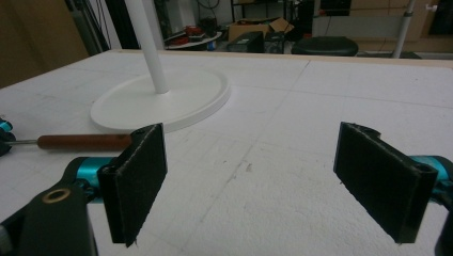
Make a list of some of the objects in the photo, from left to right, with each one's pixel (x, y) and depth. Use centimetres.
- cardboard box: [42, 37]; 161.0 cm
- brown wooden handle tool: [88, 142]; 25.1 cm
- white round base stand: [193, 95]; 33.2 cm
- cardboard box: [240, 27]; 271.2 cm
- black stool: [333, 46]; 113.7 cm

